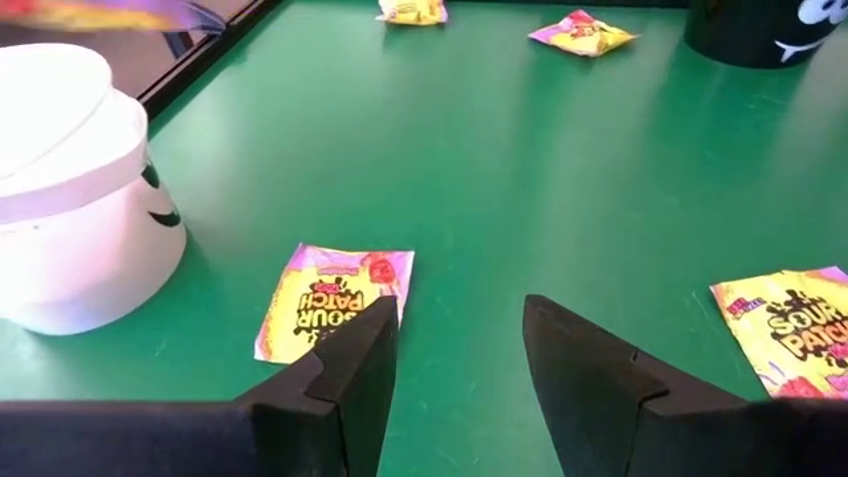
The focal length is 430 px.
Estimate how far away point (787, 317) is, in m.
0.22
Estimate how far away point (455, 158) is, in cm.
33.2
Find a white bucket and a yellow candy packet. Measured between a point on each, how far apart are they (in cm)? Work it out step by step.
White bucket: pixel (93, 229), depth ≈ 21.9 cm
Yellow candy packet: pixel (782, 306), depth ≈ 22.4 cm
Offset in the image plane ≈ 36.1 cm
Depth offset = 22.4 − 21.9 = 0.5 cm
Straight-line distance = √(offset in the image plane² + depth offset²) = √(36.1² + 0.5²) = 36.1 cm
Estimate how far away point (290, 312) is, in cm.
24.6
